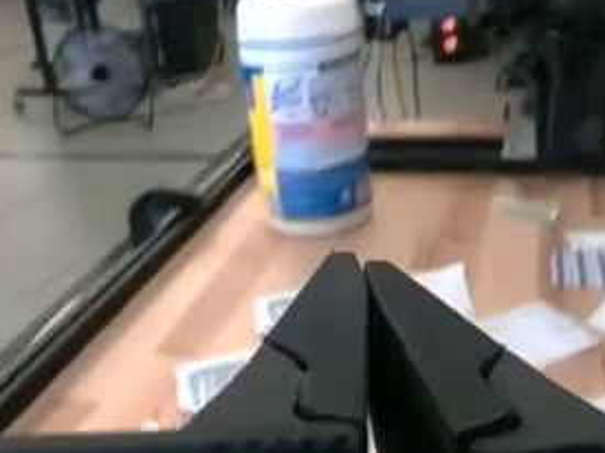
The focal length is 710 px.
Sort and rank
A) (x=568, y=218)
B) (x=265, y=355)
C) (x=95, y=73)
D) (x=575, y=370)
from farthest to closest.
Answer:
(x=95, y=73) → (x=568, y=218) → (x=575, y=370) → (x=265, y=355)

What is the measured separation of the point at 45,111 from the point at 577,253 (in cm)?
317.4

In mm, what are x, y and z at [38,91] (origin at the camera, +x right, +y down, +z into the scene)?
(-1274, -654, 3389)

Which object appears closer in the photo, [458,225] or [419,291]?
[419,291]

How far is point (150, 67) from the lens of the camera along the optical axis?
11.352ft

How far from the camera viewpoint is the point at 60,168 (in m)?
2.69

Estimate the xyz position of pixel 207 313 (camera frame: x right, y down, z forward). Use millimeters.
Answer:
(-62, 55, 470)

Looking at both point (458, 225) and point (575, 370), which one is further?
point (458, 225)

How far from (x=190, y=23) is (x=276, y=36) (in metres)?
3.23

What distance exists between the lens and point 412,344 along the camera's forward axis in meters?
0.08

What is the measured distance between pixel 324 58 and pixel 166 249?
0.635 ft

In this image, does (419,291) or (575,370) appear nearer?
(419,291)

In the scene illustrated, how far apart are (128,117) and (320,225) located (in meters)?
2.62

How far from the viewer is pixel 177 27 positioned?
357.6 centimetres

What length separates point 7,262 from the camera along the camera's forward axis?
2.17 metres

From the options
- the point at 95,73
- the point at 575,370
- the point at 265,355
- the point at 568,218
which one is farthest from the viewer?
the point at 95,73

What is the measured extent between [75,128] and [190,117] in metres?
0.51

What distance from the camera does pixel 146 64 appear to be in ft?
11.25

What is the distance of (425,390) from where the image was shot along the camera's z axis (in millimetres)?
71

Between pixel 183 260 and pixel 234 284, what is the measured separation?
0.06 m

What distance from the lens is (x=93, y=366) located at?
444 mm

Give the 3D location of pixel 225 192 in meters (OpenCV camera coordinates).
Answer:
(-0.067, -0.031, 0.623)

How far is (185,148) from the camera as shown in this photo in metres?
2.69
